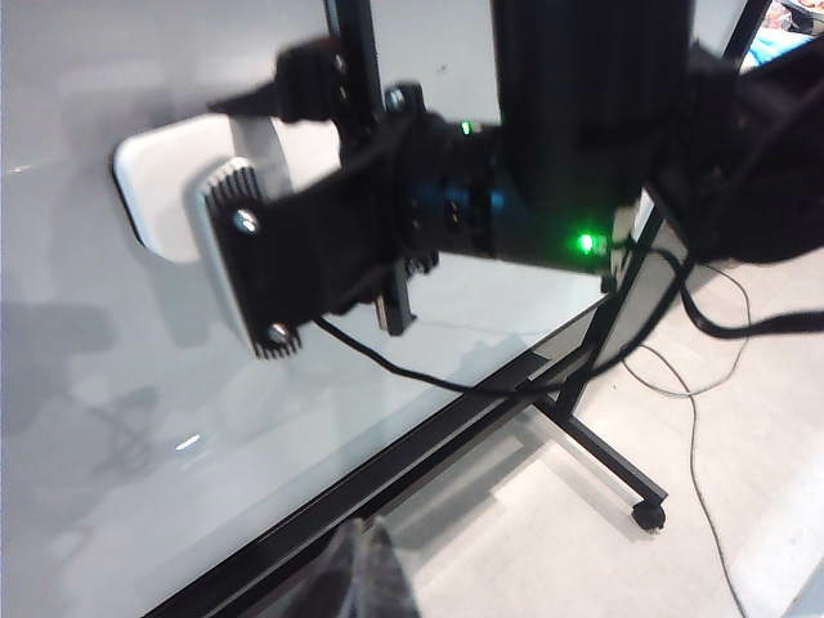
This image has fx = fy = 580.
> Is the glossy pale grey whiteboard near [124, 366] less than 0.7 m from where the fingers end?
yes
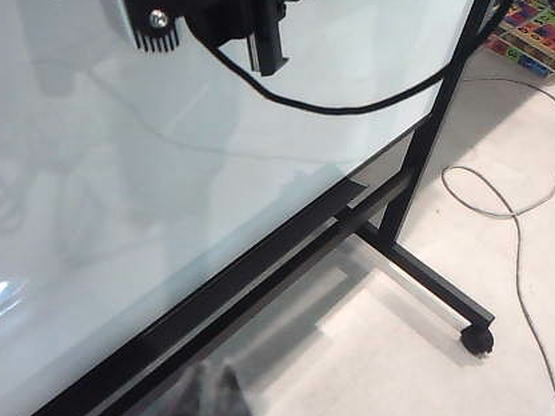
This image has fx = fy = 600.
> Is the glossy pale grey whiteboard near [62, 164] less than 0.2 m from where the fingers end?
no
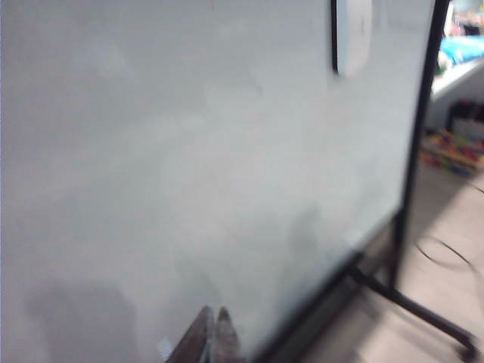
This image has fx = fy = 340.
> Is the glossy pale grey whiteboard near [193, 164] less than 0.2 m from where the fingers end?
no
